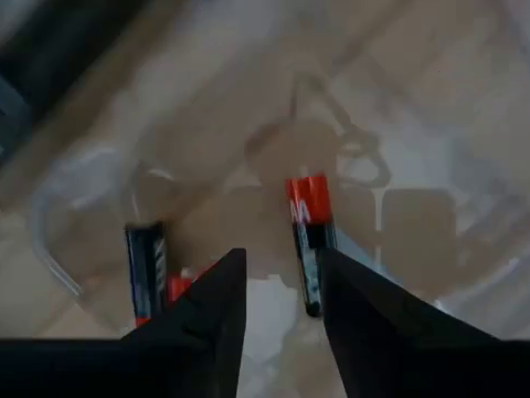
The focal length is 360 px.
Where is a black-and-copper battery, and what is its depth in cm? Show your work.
Pixel: (308, 195)
Edges: (296, 249), (335, 242)
Span in the image = √((335 - 296)² + (249 - 242)²) = 40 px
Actual span ≈ 1.3 cm
Distance from the camera = focal length · actual span / span in the image = 360 · 1.3 / 40 = 11.7 cm
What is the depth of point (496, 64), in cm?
11.8
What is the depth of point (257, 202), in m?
0.133
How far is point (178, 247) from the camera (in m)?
0.140
